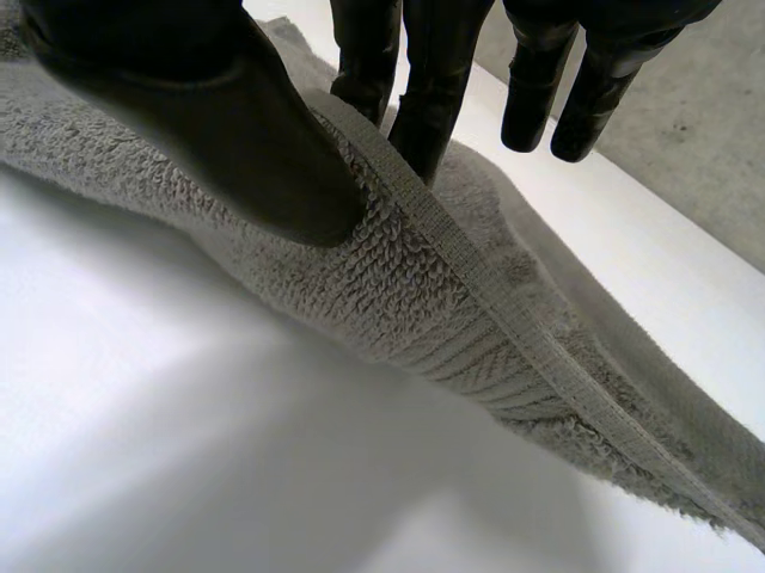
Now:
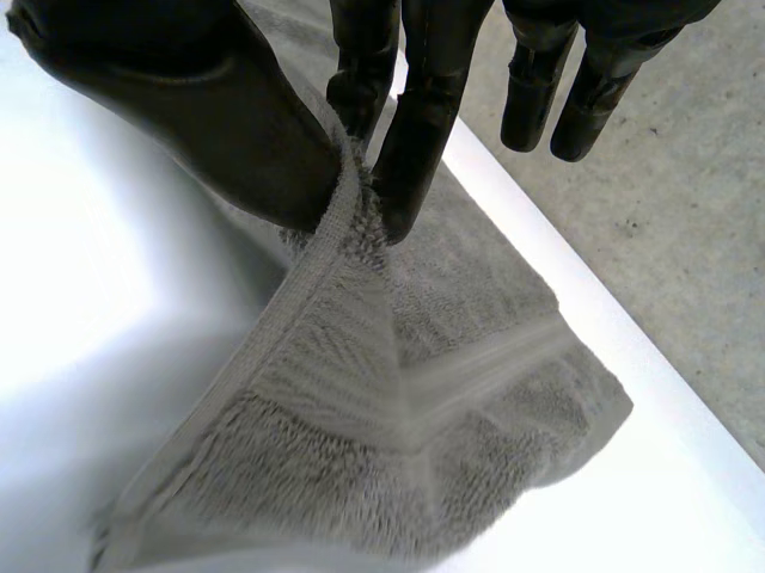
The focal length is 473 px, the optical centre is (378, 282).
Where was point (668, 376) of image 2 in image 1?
[750, 277]
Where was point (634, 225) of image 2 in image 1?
[682, 128]
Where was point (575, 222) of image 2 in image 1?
[617, 140]
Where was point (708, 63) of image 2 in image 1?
out of view
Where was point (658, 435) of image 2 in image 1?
[756, 340]
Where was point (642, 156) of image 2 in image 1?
[679, 53]
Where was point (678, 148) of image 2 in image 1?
[719, 33]
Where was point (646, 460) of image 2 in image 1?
[751, 368]
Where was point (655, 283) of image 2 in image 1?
[717, 184]
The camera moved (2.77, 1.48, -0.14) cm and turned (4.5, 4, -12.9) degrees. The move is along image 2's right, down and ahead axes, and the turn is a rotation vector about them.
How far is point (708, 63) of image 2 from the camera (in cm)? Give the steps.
Match in image 1: out of view, so can't triangulate
Depth ≈ 53.8 cm
